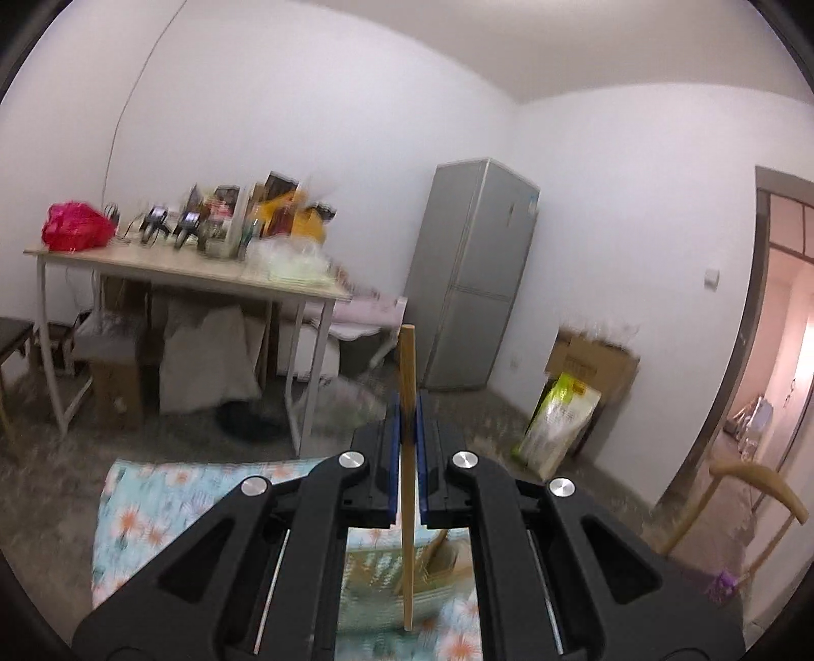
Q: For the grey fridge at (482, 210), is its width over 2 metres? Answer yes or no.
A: No
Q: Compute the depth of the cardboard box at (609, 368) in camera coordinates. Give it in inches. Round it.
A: Roughly 56 inches
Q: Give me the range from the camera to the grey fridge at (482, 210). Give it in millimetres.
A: Roughly 1926 millimetres
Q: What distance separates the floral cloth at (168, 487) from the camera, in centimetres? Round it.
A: Roughly 31 centimetres
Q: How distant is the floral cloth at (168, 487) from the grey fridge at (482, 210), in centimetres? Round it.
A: Roughly 207 centimetres
